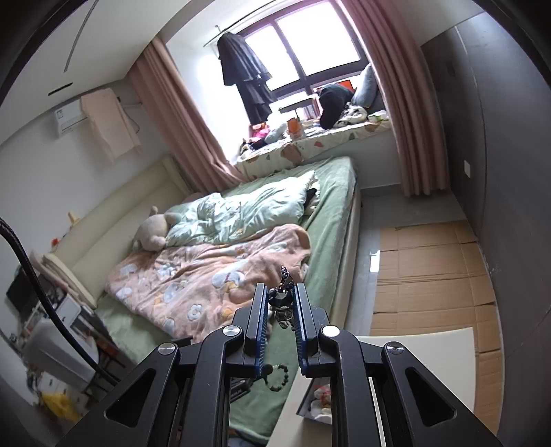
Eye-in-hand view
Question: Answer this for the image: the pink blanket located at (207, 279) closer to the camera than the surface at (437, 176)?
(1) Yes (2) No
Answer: 1

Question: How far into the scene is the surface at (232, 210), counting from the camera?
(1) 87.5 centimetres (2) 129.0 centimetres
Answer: 2

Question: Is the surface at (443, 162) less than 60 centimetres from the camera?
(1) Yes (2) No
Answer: 2

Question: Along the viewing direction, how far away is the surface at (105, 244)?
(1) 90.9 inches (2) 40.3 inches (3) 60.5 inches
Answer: 3

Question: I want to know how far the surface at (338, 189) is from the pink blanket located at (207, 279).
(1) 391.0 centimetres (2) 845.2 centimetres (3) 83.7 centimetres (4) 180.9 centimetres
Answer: 3

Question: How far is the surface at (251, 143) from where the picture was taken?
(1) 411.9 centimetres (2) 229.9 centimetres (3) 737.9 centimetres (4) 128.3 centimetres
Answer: 2

